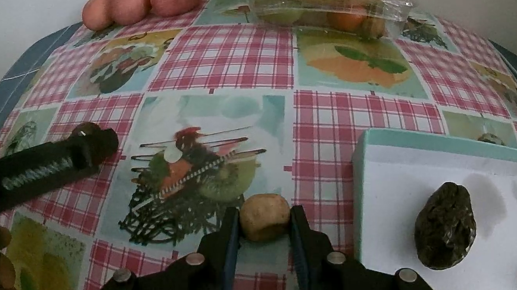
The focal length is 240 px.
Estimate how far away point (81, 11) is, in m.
0.343
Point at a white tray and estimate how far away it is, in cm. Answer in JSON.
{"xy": [458, 158], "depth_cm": 12.6}
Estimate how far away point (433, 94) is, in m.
0.169
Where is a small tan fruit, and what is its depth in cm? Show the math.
Pixel: (264, 215)
Opposite edges: (239, 217), (289, 217)
Size in pixels = 289 - 239 = 50 px
Real size: about 2.3 cm
Distance from the camera = focal length * real size / size in pixels = 240 * 2.3 / 50 = 11.0 cm
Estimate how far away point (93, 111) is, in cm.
18.4
